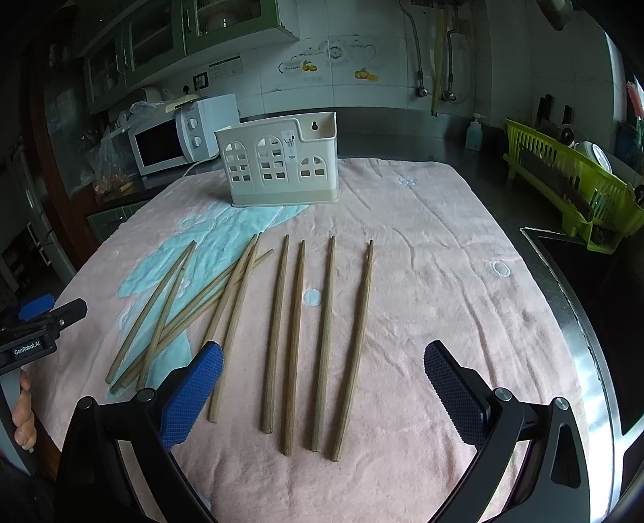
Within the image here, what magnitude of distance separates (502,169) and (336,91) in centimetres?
75.5

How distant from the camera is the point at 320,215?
36.4 cm

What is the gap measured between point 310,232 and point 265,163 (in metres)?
0.141

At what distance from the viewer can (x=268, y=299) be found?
0.249 meters

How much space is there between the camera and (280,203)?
15.76 inches

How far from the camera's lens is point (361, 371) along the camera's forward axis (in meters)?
0.183

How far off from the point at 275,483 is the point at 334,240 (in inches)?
10.51

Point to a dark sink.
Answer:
(596, 290)

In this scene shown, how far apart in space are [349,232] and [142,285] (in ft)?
0.980

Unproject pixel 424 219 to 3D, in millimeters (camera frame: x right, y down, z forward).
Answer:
(151, -80, 336)

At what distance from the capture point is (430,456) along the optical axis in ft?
0.405

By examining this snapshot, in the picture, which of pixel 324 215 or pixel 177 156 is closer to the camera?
pixel 324 215

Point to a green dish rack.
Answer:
[572,181]

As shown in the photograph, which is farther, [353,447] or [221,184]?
[221,184]

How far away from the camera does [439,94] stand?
2.577 ft

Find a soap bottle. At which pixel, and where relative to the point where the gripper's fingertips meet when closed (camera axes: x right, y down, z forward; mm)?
(475, 133), offset (614, -596, 599)

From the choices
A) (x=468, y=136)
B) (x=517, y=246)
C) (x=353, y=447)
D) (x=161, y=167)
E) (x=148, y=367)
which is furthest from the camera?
(x=161, y=167)

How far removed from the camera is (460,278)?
245 millimetres

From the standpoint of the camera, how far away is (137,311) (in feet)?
0.808

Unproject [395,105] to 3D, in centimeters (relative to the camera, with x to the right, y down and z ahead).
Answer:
(32.8, -74.9, 88.1)
